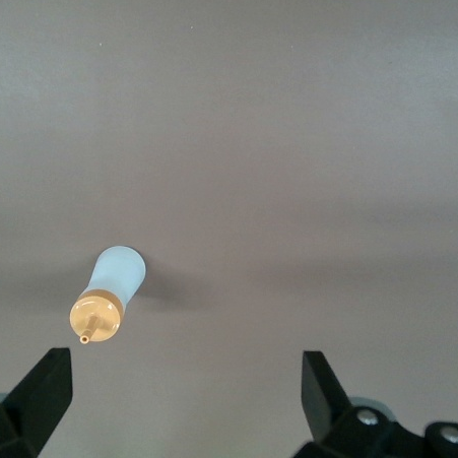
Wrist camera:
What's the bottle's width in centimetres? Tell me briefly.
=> Probably around 5.1 centimetres.
